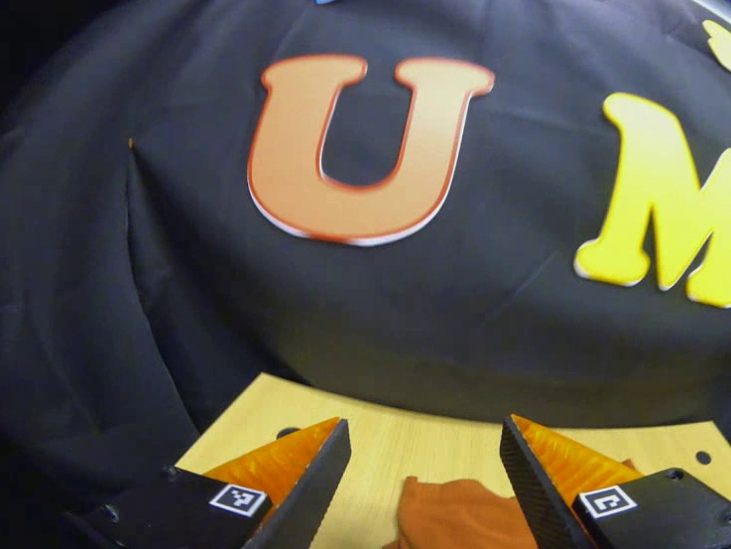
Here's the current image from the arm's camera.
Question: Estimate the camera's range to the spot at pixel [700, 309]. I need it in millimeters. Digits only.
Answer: 264

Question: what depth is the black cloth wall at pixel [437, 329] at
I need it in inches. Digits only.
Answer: 15.3

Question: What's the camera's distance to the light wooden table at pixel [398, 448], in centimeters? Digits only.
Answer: 46.5

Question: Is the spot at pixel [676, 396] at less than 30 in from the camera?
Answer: yes

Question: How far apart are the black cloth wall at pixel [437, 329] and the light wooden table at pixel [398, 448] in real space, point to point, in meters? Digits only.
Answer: 0.271

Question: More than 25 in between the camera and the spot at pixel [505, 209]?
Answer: no

